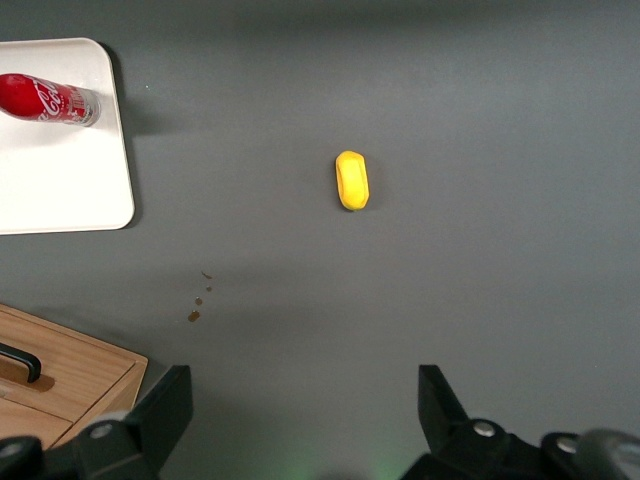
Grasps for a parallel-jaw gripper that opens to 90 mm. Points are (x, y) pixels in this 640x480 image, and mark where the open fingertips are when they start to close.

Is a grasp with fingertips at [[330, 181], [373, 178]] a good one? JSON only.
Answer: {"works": true}

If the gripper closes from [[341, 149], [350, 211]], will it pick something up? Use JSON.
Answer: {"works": true}

